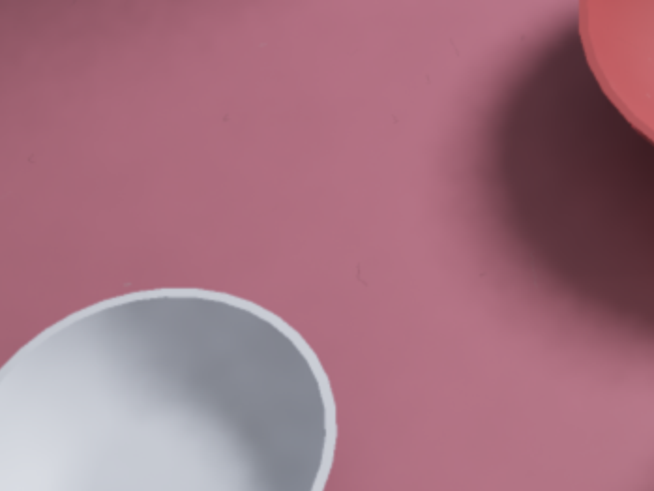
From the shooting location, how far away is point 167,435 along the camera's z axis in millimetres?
501

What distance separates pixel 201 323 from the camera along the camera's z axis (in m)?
0.505

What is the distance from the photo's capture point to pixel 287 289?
0.532m

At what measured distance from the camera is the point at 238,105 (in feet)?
1.922

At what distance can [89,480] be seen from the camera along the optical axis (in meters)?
0.496

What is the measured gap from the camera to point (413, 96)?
575 millimetres
